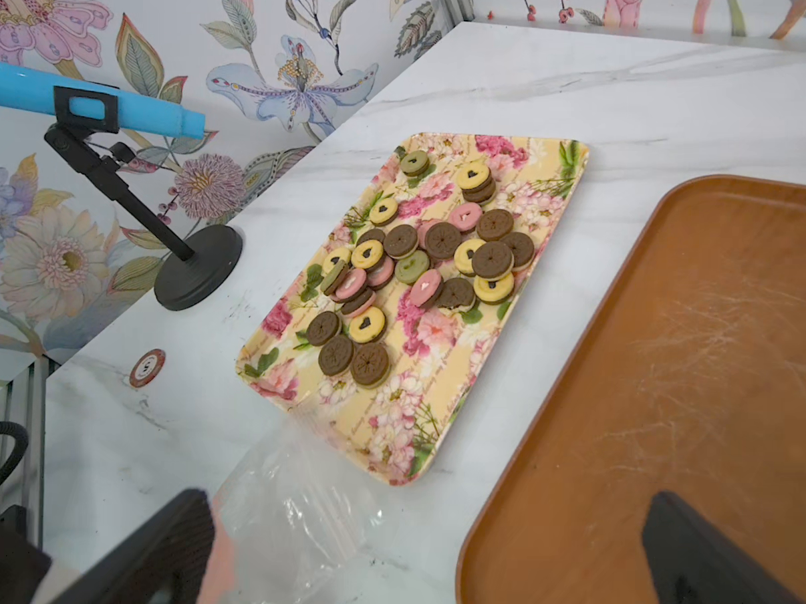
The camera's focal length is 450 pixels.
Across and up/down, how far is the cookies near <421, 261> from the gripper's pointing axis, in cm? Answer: 0.8 left and 7.3 down
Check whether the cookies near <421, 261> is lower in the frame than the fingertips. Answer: no
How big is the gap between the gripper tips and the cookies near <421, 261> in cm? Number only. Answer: 28.3
